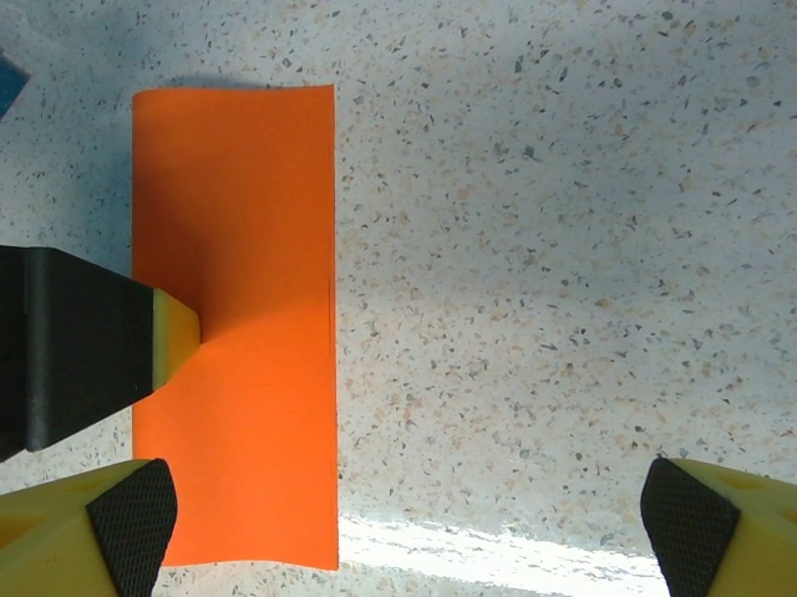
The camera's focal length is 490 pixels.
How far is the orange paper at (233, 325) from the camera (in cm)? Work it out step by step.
Physical size ≈ 20.6 cm
Endpoints: (231, 90), (236, 558)
Apparent size = sqrt((236 - 231)^2 + (558 - 90)^2) = 468 px
Distance = focal length * physical size / apparent size = 490 * 20.6 / 468 = 21.6 cm
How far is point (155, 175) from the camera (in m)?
0.23
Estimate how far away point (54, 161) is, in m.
0.26
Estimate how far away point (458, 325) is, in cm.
17.9
